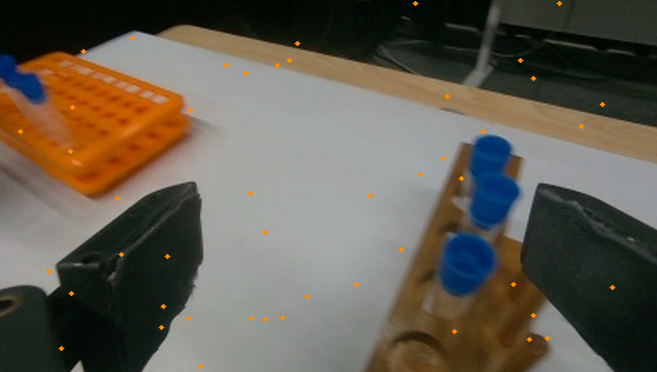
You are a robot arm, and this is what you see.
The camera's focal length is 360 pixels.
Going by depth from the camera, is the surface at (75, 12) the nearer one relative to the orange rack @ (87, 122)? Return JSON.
{"result": false}
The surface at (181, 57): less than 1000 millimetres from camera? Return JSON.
{"result": true}
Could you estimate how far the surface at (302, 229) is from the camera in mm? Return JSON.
{"result_mm": 287}
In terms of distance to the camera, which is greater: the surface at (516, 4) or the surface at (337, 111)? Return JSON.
{"result": "surface at (516, 4)"}
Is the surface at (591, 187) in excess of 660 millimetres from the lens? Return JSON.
{"result": false}
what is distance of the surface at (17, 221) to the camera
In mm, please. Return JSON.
{"result_mm": 308}
